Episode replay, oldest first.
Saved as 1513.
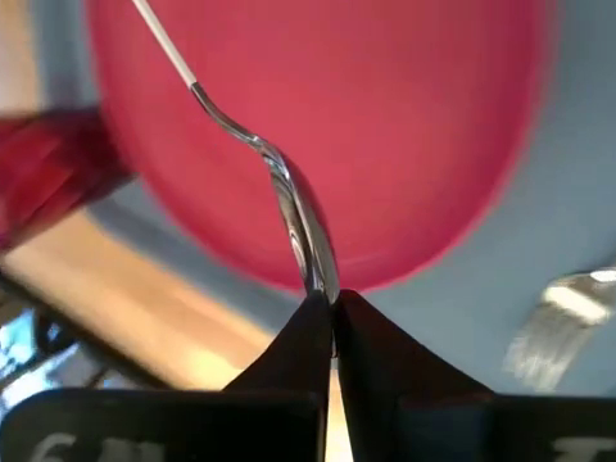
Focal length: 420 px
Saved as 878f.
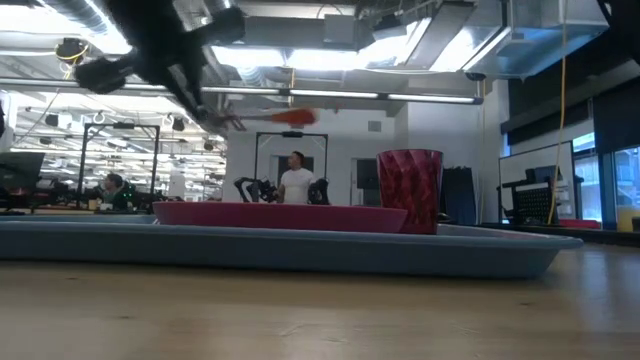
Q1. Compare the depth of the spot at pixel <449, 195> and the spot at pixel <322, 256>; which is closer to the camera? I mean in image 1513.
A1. spot at pixel <322, 256>

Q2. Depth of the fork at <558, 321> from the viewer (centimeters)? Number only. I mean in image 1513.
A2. 22.6

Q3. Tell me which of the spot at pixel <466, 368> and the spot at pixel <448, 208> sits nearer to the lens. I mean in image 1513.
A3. spot at pixel <448, 208>

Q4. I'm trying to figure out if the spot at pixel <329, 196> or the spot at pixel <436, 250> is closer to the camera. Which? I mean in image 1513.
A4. spot at pixel <436, 250>

